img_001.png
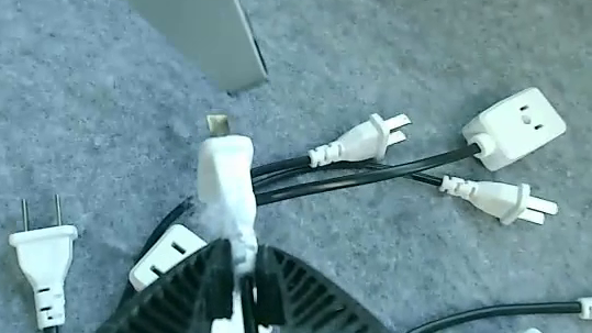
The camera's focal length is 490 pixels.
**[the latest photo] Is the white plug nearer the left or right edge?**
Right.

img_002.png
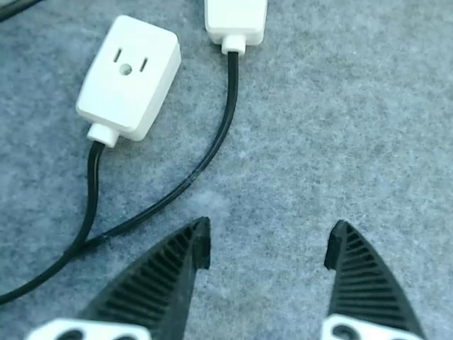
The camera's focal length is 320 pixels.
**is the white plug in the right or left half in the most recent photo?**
Left.

